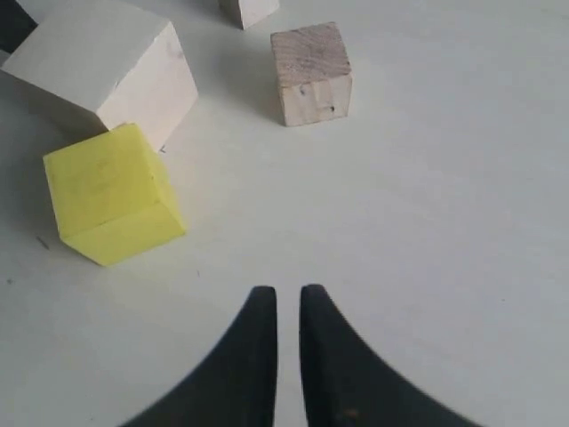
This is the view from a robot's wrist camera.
Would denying that the medium wooden cube located at (x=311, y=71) is to the right of the yellow cube located at (x=111, y=191) be a mistake?
yes
If one person said the large pale cube located at (x=107, y=67) is left of the medium wooden cube located at (x=311, y=71) and another said the medium wooden cube located at (x=311, y=71) is left of the large pale cube located at (x=107, y=67), which claim would be right, the second claim or the first claim?
the first claim
Treated as a south-up map, would the large pale cube located at (x=107, y=67) lie to the north of the yellow cube located at (x=111, y=191)?
no
